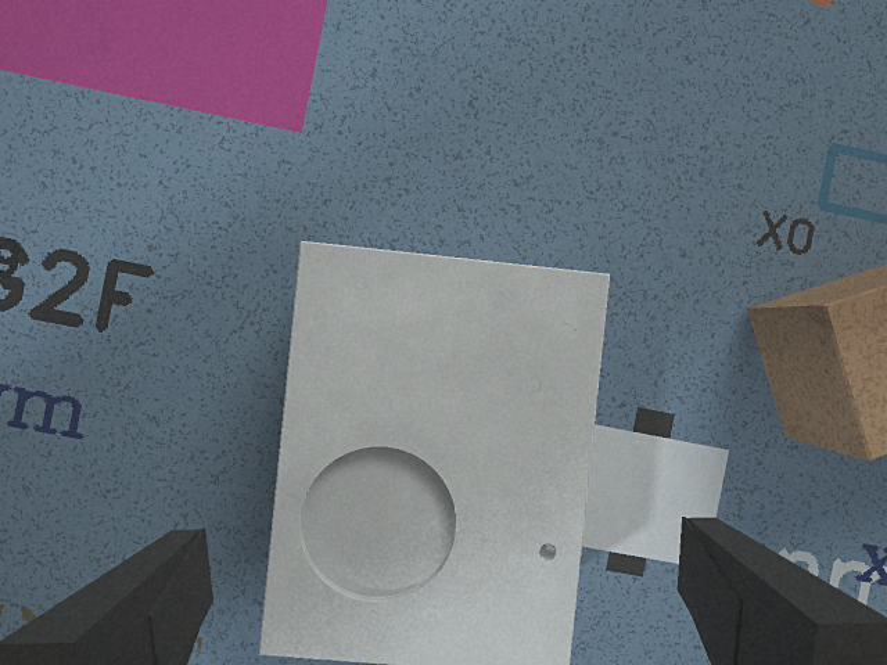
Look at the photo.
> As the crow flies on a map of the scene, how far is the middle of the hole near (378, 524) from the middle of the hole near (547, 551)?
5 cm.
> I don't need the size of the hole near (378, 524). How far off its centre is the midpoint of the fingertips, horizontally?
2 cm.
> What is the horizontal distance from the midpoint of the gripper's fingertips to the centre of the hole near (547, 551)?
4 cm.
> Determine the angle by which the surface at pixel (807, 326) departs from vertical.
0°.
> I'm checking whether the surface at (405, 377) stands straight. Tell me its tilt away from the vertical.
90°.
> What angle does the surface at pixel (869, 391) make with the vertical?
90°.
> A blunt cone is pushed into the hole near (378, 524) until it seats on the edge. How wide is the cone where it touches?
5 cm.
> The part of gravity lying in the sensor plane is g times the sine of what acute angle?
3°.
